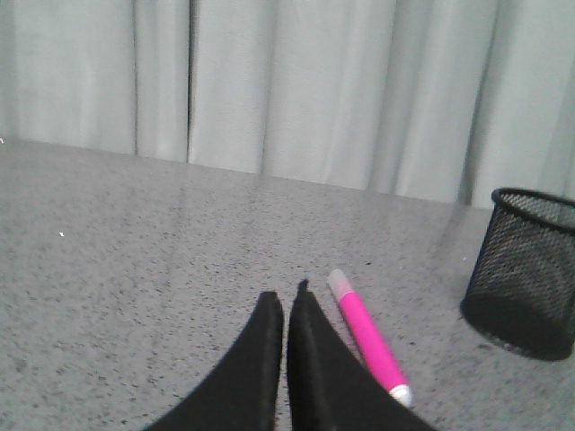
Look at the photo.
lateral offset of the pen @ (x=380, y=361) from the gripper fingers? 5.6 cm to the right to line up with the pen @ (x=380, y=361).
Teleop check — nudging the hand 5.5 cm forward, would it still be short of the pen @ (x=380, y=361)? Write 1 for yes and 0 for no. 1
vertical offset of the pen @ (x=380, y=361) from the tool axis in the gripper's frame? The gripper's vertical error to the pen @ (x=380, y=361), expressed in its own frame, is 10.9 cm down.
